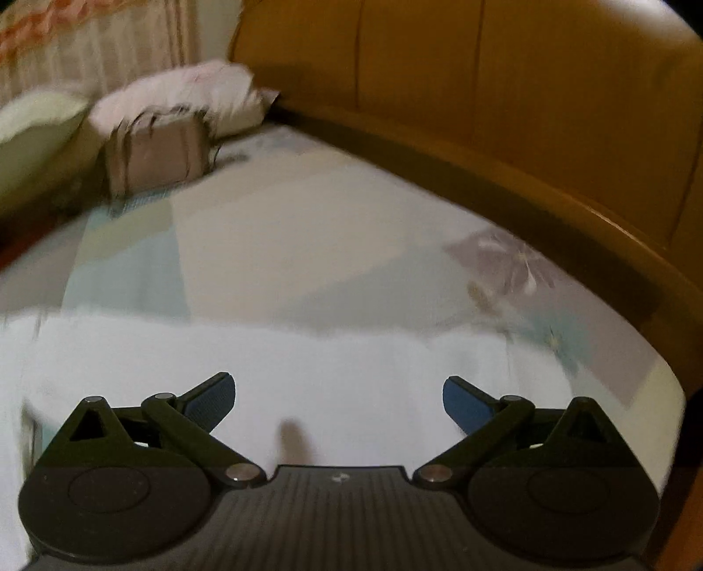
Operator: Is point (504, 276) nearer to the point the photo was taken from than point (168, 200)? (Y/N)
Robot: Y
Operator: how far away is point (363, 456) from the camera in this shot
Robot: 16.1 cm
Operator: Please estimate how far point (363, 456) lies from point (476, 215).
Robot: 30.2 cm
